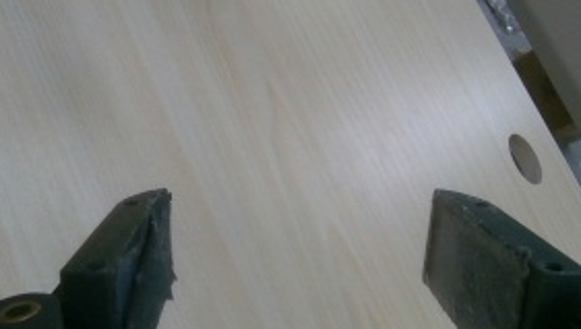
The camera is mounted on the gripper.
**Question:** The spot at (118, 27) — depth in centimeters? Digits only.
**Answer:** 21.3

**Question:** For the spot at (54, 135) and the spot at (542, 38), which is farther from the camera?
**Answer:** spot at (542, 38)

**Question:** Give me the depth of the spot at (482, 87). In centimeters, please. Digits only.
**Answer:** 43.1

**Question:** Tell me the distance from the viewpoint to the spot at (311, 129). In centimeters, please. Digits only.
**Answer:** 26.7

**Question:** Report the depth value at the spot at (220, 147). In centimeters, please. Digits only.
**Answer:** 22.2

